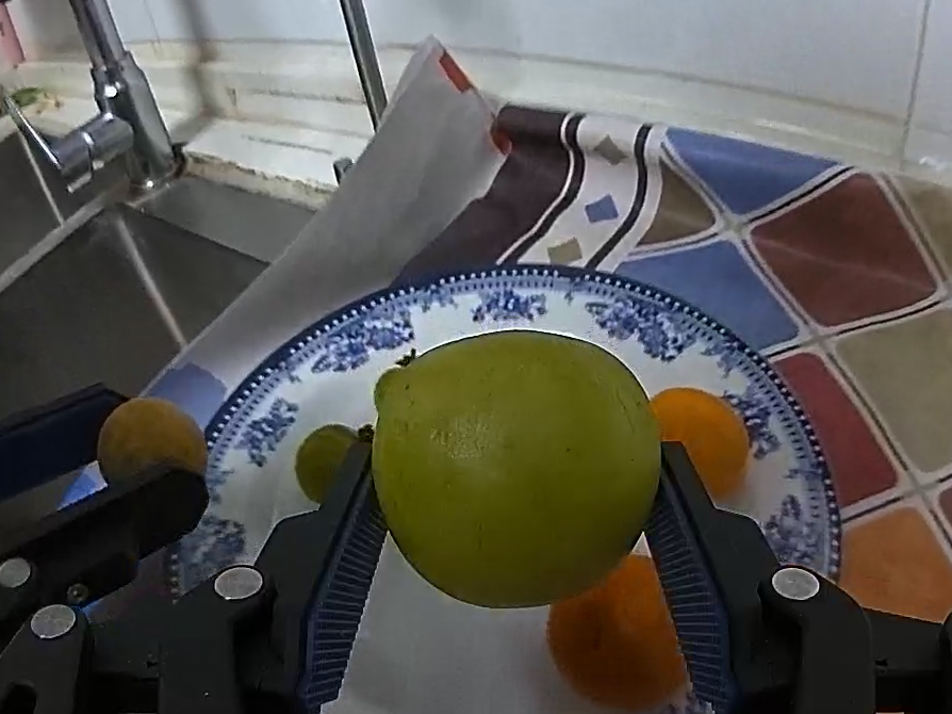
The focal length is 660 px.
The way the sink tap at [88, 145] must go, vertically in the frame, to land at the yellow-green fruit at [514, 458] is down.
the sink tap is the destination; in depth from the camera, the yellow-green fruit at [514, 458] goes farther
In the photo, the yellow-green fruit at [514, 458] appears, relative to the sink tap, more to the right.
